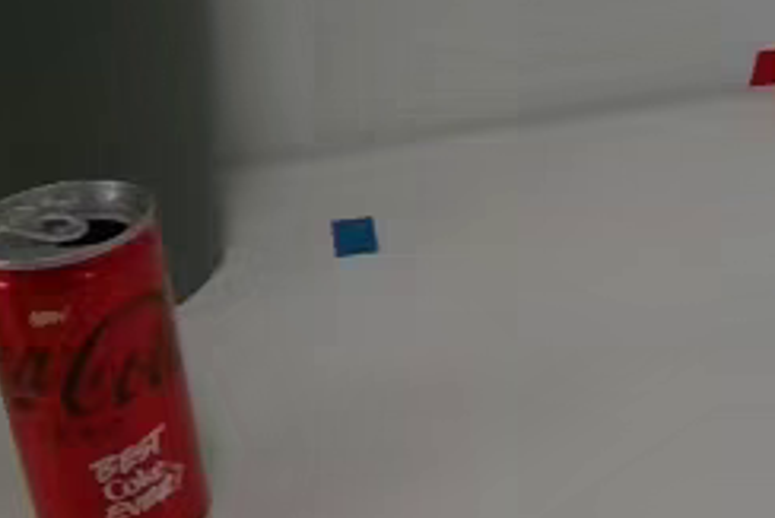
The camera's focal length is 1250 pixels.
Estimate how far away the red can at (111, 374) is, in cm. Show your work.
Physical size ≈ 4.9 cm
Opposite edges: (3, 395), (178, 362)
Apparent size = sqrt((178 - 3)^2 + (395 - 362)^2) = 178 px
Distance = focal length * physical size / apparent size = 1250 * 4.9 / 178 = 34.4 cm
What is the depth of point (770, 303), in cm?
45.5
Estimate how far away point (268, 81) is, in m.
0.630
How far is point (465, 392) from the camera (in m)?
0.430
